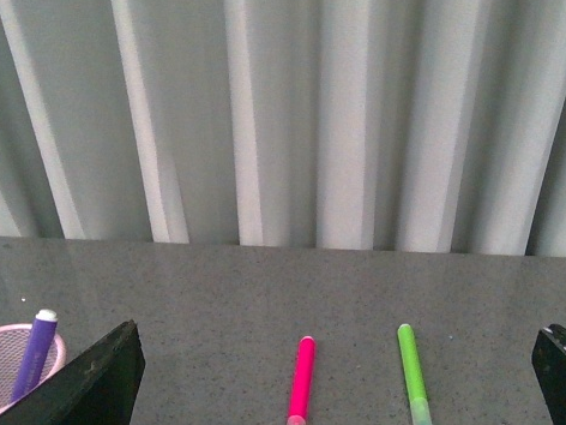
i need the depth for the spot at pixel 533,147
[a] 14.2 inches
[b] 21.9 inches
b
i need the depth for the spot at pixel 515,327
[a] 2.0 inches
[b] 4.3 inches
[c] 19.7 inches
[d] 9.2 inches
c
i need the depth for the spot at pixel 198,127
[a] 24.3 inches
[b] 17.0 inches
a
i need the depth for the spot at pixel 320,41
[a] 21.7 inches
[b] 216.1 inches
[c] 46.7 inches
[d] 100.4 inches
a
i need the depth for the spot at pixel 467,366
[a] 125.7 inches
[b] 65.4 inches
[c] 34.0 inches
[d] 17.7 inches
d
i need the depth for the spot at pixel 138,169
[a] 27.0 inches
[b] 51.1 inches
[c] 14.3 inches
a
